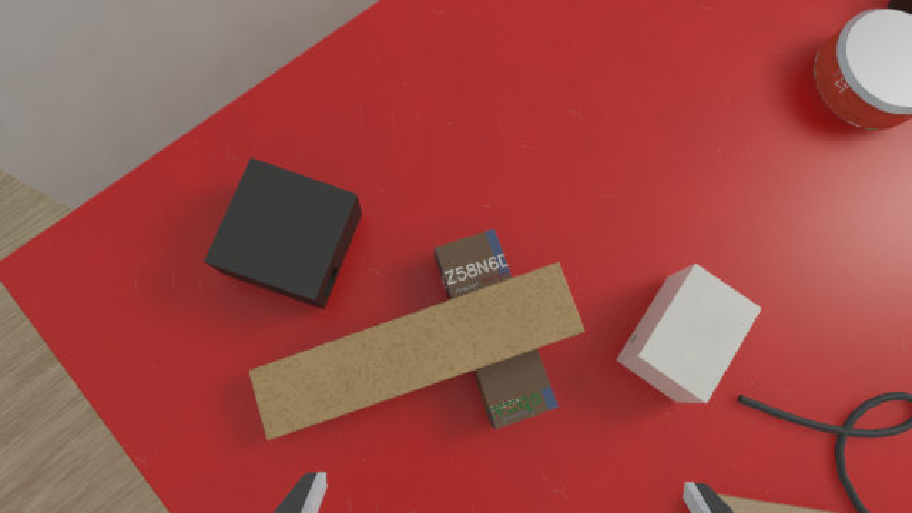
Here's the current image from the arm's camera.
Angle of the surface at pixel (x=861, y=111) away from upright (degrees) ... 0
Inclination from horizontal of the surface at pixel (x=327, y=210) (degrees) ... 0
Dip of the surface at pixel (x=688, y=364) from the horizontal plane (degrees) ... 0
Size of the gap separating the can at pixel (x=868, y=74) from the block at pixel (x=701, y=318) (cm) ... 18.1
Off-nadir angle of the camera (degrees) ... 13
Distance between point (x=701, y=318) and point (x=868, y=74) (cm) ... 22.6
